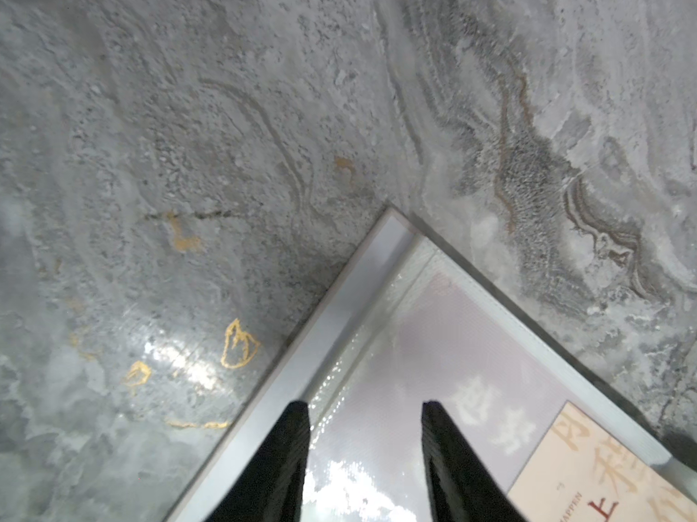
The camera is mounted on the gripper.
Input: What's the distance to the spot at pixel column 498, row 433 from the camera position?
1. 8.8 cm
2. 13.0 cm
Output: 2. 13.0 cm
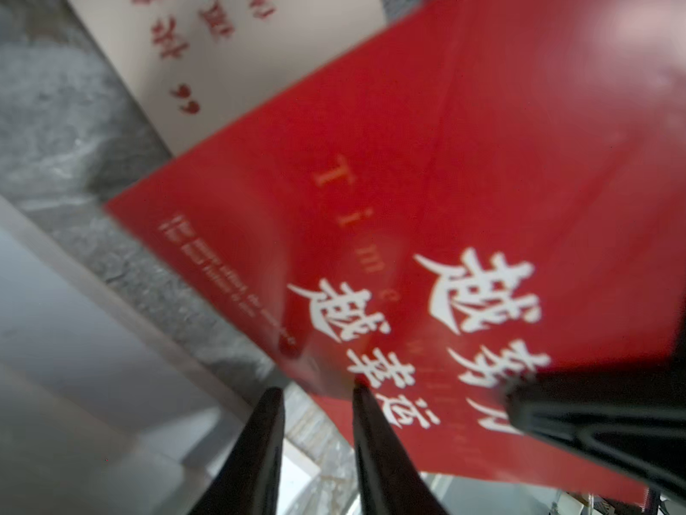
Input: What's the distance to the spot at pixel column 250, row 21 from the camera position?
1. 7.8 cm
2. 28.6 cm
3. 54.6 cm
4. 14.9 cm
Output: 1. 7.8 cm
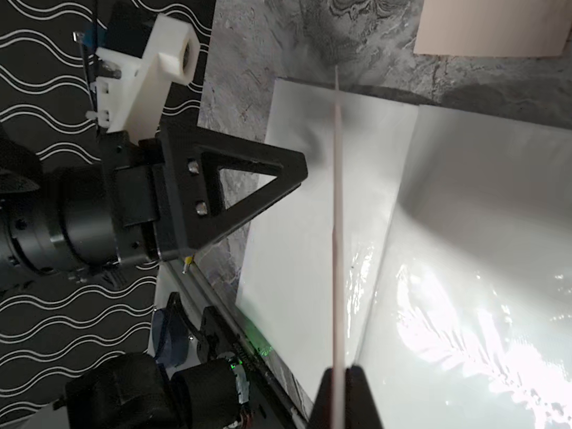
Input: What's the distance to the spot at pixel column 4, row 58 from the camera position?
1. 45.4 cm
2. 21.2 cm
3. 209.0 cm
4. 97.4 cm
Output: 1. 45.4 cm
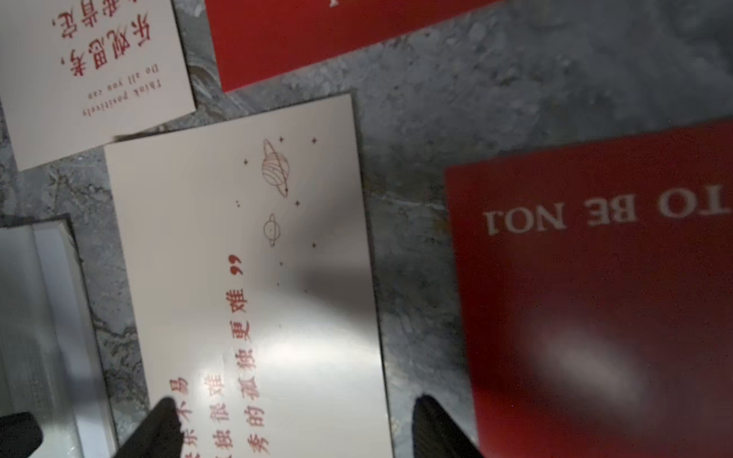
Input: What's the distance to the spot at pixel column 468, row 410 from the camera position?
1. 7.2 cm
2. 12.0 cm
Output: 2. 12.0 cm
